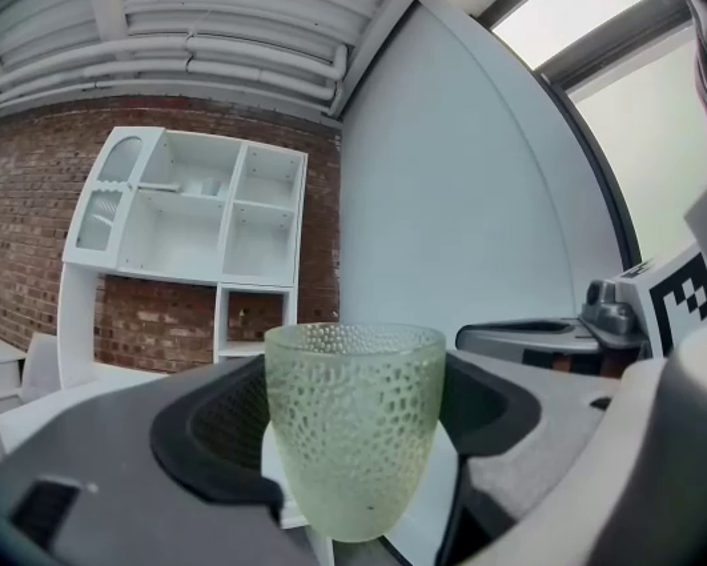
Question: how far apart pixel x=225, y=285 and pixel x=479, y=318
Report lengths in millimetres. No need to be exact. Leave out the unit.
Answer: 792

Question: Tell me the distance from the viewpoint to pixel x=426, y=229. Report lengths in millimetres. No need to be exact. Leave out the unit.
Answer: 610

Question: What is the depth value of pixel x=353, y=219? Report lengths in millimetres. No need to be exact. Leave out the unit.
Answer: 1076

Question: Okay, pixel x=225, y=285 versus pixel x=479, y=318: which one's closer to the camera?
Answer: pixel x=479, y=318

